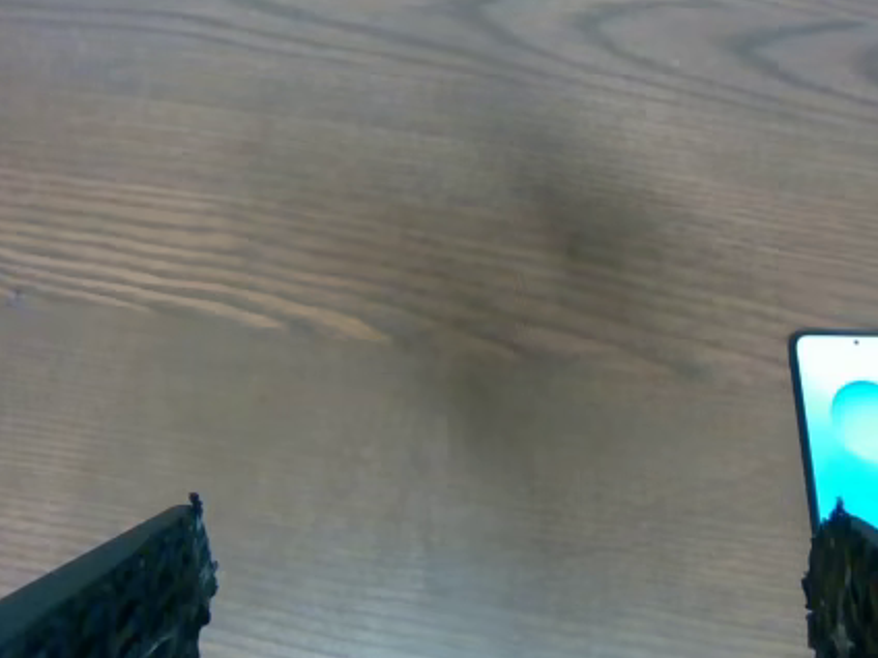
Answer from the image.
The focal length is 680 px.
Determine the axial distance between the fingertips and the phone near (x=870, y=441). 22.8 cm.
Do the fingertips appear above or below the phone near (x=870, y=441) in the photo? Below.
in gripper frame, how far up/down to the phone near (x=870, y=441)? Down: 15.1 cm.
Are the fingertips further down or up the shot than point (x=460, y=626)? Up.
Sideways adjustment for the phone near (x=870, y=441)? Right: 19.2 cm.
